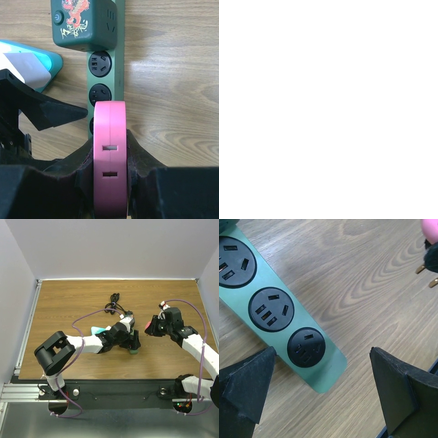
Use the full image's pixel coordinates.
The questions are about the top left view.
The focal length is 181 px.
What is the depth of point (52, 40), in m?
0.319
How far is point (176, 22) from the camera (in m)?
0.222
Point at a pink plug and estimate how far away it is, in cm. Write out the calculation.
Position in the image: (110, 137)
Edge pixels: (93, 159), (127, 159)
Span in pixels = 127 - 93 = 34 px
Actual span ≈ 1.7 cm
Distance = focal length · actual span / span in pixels = 181 · 1.7 / 34 = 9.0 cm
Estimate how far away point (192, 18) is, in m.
0.213
